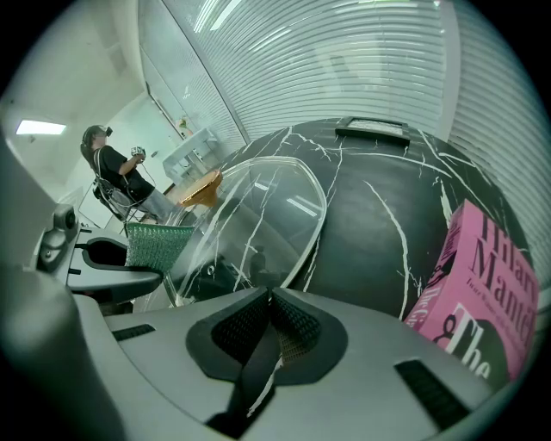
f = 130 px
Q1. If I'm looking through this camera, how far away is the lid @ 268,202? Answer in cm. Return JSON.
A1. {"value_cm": 18.7}

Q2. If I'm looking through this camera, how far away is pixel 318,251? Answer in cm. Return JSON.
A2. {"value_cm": 12.2}

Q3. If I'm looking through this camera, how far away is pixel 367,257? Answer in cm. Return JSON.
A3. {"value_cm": 10.1}

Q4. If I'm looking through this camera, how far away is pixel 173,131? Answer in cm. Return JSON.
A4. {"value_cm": 201.1}

